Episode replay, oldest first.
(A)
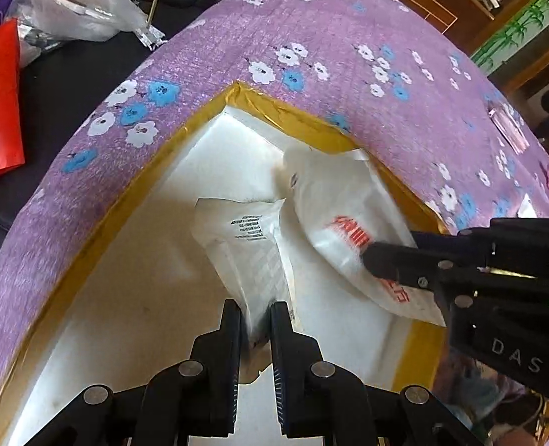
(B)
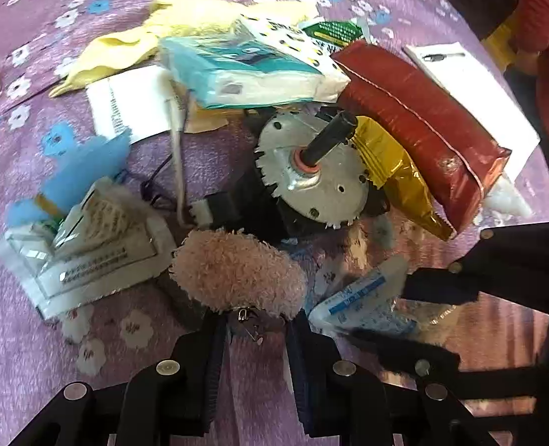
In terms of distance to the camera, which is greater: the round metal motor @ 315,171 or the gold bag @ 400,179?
The gold bag is deeper.
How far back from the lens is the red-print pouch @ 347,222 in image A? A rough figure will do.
Roughly 6 inches from the viewpoint.
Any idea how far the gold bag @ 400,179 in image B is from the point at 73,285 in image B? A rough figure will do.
It's about 7 inches.
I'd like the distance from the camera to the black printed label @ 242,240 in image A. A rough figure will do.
Around 5 inches.
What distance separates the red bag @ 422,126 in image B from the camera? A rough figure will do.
7 inches or so.
